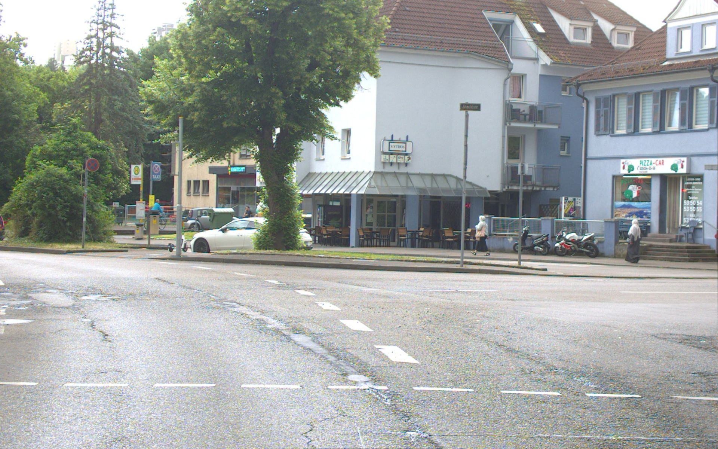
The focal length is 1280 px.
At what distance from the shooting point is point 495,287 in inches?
1034

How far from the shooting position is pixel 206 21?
3804 cm

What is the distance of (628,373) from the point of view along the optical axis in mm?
12281

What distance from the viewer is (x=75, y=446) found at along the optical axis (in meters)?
7.88

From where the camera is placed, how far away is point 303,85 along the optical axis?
123 ft

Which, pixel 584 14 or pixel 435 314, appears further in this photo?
pixel 584 14

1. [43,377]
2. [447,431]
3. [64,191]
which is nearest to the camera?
[447,431]

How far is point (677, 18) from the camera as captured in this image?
50.5m

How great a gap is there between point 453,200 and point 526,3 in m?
10.6

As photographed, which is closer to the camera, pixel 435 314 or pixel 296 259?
pixel 435 314

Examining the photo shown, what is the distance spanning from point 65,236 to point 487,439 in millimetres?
36818

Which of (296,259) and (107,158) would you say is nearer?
(296,259)

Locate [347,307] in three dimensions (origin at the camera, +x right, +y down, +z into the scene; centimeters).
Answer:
(-13, 130, 1908)

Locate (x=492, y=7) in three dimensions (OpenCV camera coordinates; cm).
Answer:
(653, -1012, 6148)

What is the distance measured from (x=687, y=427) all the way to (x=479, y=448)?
6.53 feet

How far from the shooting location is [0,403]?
371 inches

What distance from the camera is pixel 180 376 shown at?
437 inches

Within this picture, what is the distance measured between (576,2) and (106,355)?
5512cm

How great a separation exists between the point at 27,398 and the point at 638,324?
1068 cm

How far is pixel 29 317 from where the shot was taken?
1662cm

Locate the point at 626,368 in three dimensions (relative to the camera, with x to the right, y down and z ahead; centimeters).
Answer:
(266, 146, 1263)

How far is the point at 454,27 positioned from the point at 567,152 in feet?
26.7

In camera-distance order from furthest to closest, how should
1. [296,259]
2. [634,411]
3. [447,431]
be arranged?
[296,259]
[634,411]
[447,431]
